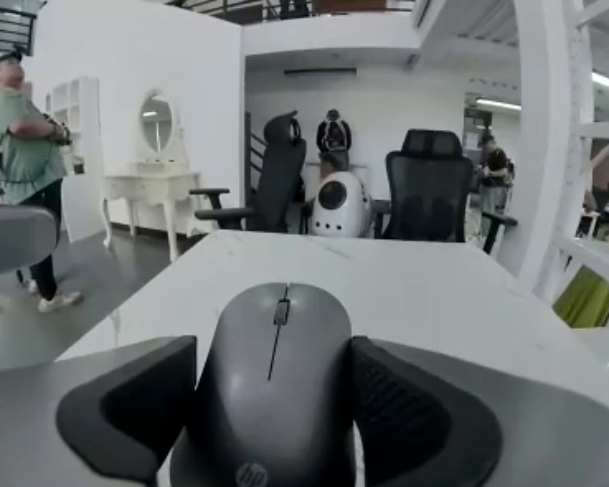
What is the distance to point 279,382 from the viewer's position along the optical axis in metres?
0.074

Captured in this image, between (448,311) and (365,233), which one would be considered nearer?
(448,311)

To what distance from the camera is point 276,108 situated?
3884mm

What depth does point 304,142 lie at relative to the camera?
102.0 centimetres

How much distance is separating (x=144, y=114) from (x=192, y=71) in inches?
26.13

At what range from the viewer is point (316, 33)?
8.280ft

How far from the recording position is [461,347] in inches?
11.35

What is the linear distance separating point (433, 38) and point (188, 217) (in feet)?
10.601

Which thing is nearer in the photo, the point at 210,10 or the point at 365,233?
the point at 365,233

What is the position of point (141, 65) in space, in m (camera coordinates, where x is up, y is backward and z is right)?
(1.719, -1.749, -1.556)

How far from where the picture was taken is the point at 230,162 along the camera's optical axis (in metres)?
1.961

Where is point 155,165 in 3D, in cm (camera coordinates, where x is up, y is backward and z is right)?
(68.1, -192.2, -132.1)

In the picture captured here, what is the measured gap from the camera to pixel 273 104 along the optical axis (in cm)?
387.2

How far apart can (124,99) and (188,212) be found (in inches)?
55.87

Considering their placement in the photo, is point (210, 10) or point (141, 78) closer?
point (141, 78)

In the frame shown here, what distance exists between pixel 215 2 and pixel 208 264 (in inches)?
183.00

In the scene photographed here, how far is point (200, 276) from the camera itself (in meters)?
0.426

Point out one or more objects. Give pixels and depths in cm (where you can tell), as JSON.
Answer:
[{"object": "person", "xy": [27, 164]}, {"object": "dark grey mouse", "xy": [274, 426], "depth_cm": 6.8}, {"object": "worktop", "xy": [436, 278], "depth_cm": 44.9}]
